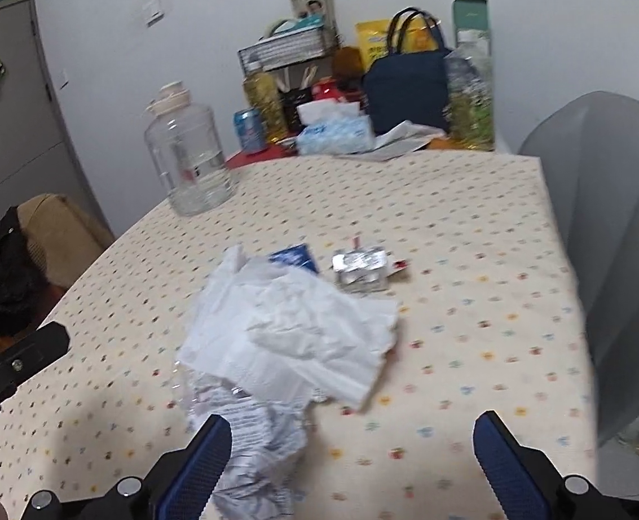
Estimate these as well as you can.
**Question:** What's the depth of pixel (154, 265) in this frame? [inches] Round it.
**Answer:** I'd say 17 inches.

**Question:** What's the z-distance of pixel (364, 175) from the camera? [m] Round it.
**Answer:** Close to 0.53 meters.

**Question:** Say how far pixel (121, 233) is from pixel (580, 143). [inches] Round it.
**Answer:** Just about 79 inches.

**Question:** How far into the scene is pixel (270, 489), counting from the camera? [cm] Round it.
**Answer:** Somewhere near 15 centimeters.

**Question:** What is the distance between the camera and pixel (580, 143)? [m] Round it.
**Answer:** Around 0.47 meters.

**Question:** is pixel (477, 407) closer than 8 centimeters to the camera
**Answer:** no

